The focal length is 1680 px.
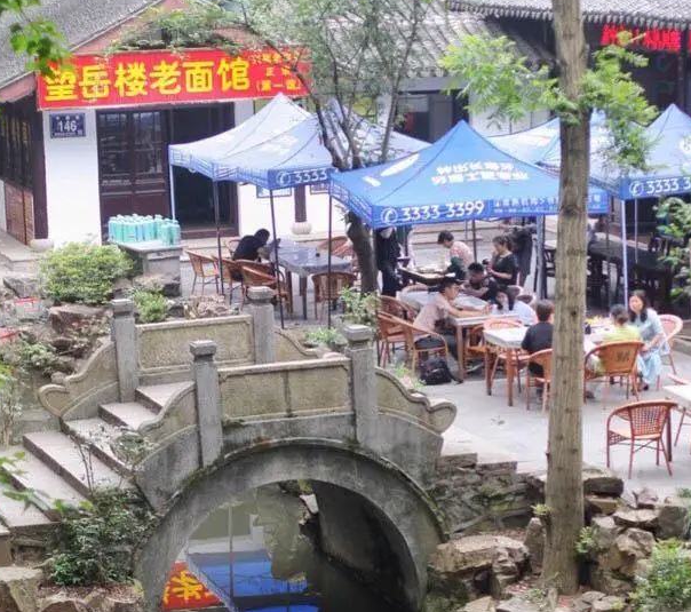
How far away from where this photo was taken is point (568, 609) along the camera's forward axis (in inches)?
592

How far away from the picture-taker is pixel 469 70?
48.7ft

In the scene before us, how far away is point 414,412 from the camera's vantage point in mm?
16123

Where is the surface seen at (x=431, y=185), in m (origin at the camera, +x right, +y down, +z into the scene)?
(0.99, -1.38, 19.27)

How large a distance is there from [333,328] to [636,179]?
157 inches

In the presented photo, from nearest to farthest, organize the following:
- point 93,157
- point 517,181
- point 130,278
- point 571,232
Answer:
point 571,232, point 517,181, point 130,278, point 93,157

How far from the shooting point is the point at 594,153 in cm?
2028

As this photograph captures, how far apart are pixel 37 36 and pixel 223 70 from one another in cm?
1743

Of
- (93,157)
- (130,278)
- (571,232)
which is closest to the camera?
(571,232)

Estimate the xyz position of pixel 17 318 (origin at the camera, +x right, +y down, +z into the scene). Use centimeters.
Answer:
(-435, 17, 2261)

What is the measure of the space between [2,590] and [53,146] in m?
14.4

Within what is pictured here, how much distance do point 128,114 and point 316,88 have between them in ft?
23.8

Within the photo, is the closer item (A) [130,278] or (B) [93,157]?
(A) [130,278]

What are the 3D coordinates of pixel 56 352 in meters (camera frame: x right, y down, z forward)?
(-3.72, 0.60, 21.95)

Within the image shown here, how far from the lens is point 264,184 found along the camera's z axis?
21.7 metres

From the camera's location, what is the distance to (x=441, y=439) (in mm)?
16176

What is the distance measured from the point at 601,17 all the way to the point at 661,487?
38.0 feet

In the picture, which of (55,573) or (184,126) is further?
(184,126)

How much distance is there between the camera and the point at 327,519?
746 inches

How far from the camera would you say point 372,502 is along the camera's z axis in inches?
641

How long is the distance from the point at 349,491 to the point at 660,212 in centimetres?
608

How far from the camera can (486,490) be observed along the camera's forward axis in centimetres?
1642

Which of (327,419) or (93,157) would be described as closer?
(327,419)
